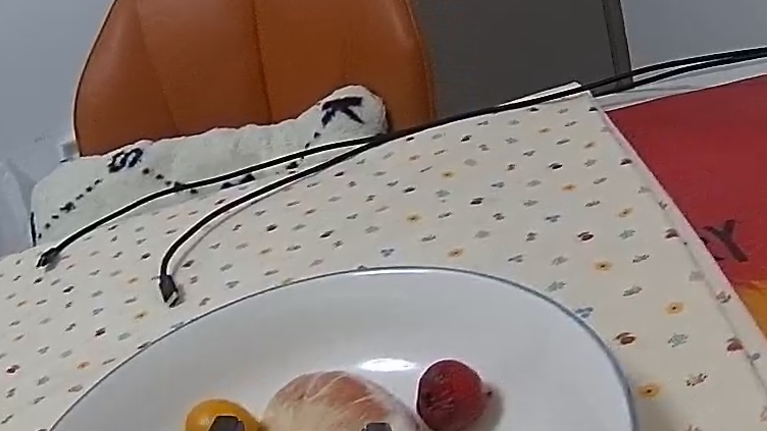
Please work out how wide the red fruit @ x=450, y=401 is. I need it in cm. 2.4 centimetres.
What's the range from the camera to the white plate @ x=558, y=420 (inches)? 8.9 inches.
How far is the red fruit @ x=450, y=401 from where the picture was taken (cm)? 24.9 centimetres.
